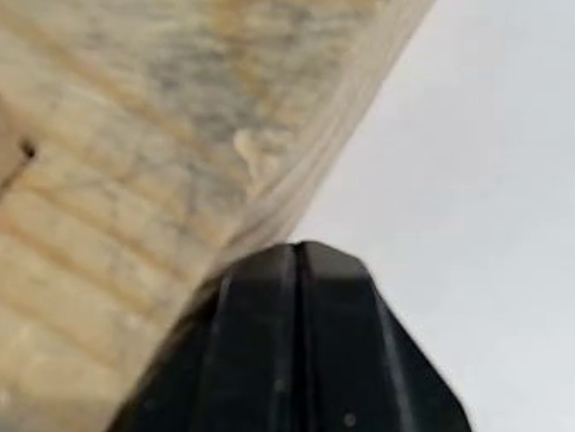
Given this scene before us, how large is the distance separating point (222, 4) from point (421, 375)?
0.266ft

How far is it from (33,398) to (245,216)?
0.131ft

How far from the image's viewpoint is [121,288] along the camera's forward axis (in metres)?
0.08

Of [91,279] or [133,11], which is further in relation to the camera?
[133,11]

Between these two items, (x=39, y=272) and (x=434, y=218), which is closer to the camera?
(x=39, y=272)

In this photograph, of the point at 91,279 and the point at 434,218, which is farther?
the point at 434,218

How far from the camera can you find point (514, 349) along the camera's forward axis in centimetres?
9.2

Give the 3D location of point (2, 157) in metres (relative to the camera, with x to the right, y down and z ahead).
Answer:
(-0.045, -0.009, 0.081)

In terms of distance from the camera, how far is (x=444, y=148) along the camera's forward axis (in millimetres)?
113

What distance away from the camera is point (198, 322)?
77 mm

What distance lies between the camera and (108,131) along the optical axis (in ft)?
0.29

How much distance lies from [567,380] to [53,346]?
85mm

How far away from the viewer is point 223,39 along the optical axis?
0.331 feet

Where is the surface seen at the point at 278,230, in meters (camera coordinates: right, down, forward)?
(-0.002, 0.003, 0.097)

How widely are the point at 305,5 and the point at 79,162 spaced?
0.179 feet

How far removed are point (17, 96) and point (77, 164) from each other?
0.76 inches

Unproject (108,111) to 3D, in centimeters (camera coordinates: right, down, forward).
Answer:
(-3.2, -1.8, 9.2)

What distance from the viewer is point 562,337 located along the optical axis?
9.4cm

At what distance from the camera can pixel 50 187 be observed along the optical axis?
0.09m

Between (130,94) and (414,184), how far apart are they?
2.30 inches

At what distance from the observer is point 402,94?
0.397 feet
